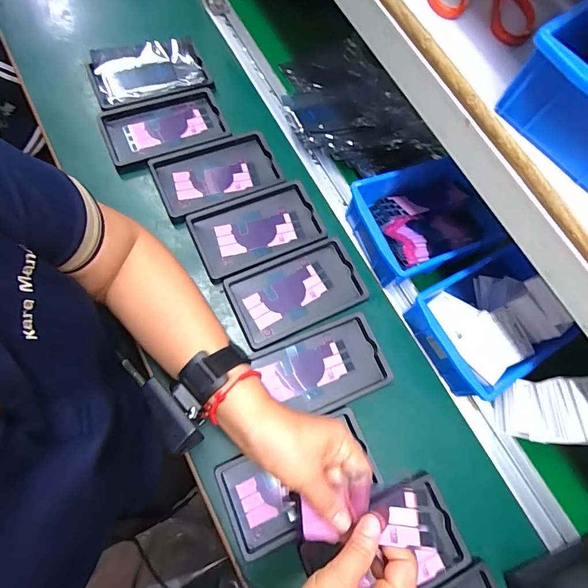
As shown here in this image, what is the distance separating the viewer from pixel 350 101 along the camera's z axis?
22.26 inches

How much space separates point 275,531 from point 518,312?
1.176 ft

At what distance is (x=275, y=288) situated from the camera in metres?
0.471

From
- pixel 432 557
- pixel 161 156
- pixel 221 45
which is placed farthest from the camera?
pixel 221 45

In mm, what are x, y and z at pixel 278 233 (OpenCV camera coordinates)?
(-20, -79, 492)

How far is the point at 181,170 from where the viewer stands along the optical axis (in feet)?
1.637

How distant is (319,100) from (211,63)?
189mm

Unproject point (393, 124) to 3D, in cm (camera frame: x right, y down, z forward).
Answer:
(14.1, -24.1, 53.9)

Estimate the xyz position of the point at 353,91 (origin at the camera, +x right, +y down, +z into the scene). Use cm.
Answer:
(9.1, -30.8, 57.6)

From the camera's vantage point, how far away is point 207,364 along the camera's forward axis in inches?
12.75

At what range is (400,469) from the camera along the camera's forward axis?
1.396 feet

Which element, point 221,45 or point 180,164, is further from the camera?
point 221,45

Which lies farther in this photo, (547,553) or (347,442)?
(547,553)

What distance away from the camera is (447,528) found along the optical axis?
1.303ft

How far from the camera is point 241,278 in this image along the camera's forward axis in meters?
0.455

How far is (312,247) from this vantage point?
48.0 centimetres

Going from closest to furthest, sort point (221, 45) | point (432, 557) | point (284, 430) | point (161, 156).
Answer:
point (284, 430) → point (432, 557) → point (161, 156) → point (221, 45)

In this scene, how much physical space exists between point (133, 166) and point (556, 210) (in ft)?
1.517

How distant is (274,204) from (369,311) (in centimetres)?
18.8

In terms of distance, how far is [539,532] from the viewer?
0.419 metres

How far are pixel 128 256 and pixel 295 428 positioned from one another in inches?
8.54

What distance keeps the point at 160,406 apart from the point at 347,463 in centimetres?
17.0

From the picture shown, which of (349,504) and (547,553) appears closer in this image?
(349,504)
